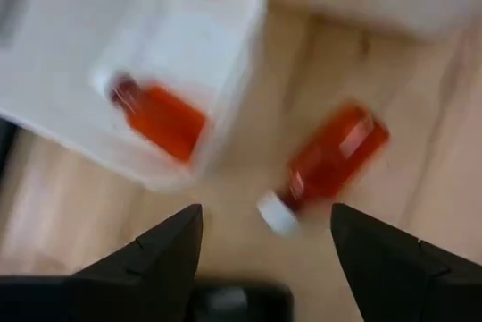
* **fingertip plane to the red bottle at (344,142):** 3.8 inches
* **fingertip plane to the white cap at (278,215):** 3.4 inches
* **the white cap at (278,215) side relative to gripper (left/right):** Right
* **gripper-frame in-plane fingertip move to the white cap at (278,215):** 0.6 inches right, 2.0 inches down
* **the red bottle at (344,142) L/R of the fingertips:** Right
